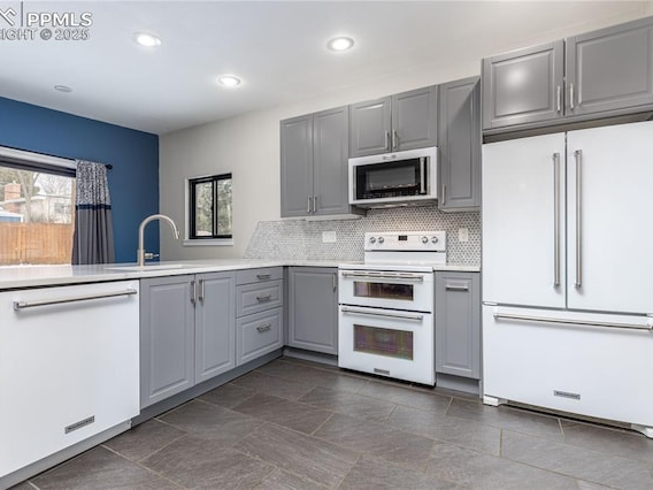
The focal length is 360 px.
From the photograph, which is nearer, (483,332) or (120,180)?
(483,332)

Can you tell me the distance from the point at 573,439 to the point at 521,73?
2.18 metres

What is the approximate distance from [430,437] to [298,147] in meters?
2.63

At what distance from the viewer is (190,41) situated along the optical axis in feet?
8.81

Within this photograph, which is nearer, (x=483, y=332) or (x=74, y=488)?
(x=74, y=488)

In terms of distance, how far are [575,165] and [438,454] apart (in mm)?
1817

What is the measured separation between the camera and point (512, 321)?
2.36 meters

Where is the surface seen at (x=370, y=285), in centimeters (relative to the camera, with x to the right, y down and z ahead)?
(36, 33, 292)

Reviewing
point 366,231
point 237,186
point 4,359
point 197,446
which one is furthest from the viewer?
point 237,186

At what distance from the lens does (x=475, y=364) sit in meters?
2.52

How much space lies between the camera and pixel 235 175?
14.1 feet

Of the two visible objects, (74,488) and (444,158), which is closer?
(74,488)

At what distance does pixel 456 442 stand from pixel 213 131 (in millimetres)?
4144

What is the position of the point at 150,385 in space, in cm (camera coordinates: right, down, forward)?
(-106, 84, 212)

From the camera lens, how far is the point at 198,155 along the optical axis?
15.1ft

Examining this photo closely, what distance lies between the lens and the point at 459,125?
2.74m

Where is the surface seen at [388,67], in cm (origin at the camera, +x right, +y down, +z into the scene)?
(54, -158, 321)

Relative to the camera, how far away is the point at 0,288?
1.46m

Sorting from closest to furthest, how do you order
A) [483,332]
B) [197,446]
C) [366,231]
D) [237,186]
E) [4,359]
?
[4,359] < [197,446] < [483,332] < [366,231] < [237,186]

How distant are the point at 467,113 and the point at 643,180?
1.16m

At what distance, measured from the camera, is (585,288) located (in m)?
2.15

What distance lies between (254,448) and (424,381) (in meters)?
1.35

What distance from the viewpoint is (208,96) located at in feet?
12.1
